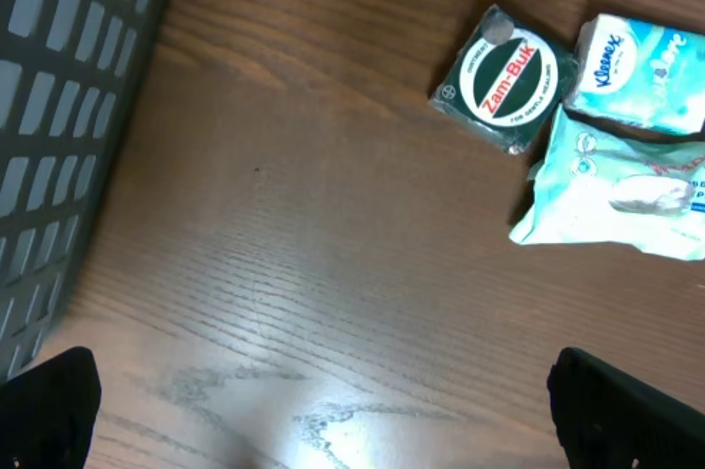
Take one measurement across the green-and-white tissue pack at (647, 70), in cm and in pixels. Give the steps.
Real size ≈ 5.4 cm
Endpoints: (635, 124), (657, 26)
Size in the image = √((657 − 635)² + (124 − 26)²) = 100 px
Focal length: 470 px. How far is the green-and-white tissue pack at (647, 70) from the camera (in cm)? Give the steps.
Depth = focal length × real size ÷ size in the image = 470 × 5.4 ÷ 100 = 25.4 cm
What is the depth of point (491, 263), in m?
0.301
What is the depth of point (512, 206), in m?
0.297
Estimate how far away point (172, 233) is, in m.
0.311
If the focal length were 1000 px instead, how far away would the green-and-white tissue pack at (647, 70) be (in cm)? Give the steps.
Depth = focal length × real size ÷ size in the image = 1000 × 5.4 ÷ 100 = 54.0 cm
